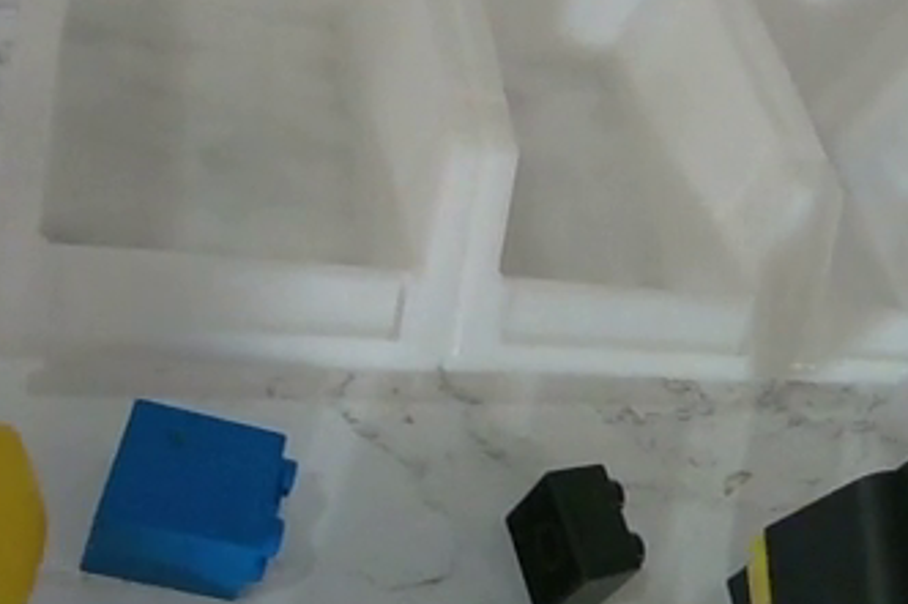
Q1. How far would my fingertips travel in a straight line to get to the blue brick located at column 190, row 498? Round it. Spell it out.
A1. Nineteen centimetres

